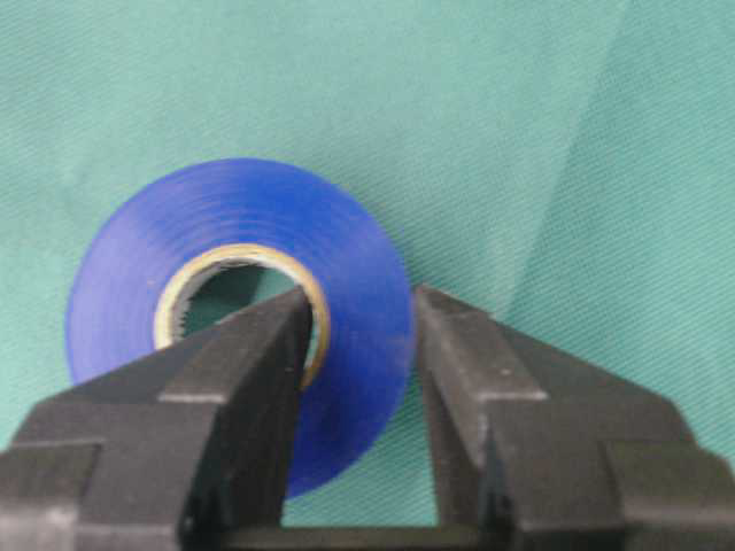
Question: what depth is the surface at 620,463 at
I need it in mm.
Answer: 78 mm

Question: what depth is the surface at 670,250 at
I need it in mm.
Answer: 186 mm

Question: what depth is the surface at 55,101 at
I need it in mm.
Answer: 178 mm

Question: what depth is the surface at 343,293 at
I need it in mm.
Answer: 150 mm

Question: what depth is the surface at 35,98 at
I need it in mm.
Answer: 177 mm

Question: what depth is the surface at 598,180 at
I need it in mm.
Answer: 187 mm

